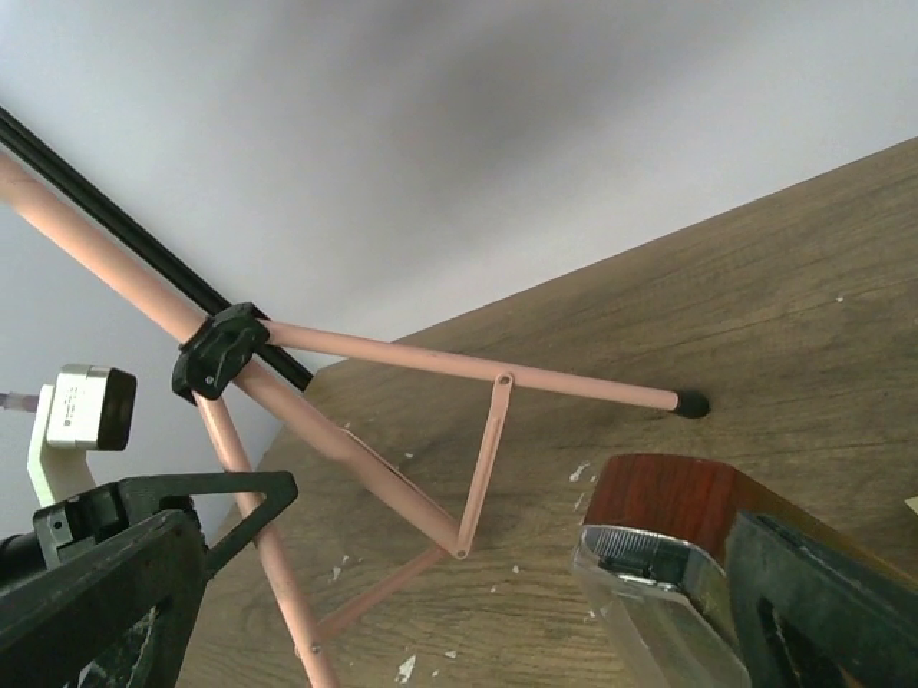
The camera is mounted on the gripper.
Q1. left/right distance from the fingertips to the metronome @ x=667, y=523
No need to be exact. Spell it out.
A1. Five centimetres right

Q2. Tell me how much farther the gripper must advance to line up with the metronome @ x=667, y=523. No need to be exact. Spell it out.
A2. Four centimetres

